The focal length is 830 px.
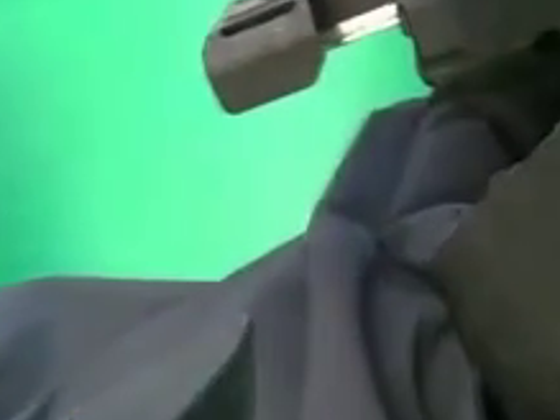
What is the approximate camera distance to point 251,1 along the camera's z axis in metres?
0.223

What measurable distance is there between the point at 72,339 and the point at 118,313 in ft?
0.057

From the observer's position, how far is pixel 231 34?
0.721ft

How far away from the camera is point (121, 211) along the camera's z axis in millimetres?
339

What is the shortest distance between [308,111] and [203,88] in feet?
0.172

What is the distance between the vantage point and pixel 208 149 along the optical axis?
34.7 centimetres

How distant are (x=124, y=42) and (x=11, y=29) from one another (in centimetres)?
6.6

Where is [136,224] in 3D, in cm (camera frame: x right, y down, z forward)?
(-5.6, 0.6, 33.3)

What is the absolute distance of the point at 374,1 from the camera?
0.689ft

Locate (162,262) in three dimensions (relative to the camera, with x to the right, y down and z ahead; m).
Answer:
(-0.044, 0.020, 0.318)

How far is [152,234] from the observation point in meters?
0.327

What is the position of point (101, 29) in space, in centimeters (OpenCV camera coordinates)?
(-8.6, -8.8, 41.2)

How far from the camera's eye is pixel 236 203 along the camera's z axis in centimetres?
32.7

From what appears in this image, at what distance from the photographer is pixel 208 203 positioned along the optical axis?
1.082 feet

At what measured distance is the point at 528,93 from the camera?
220 mm
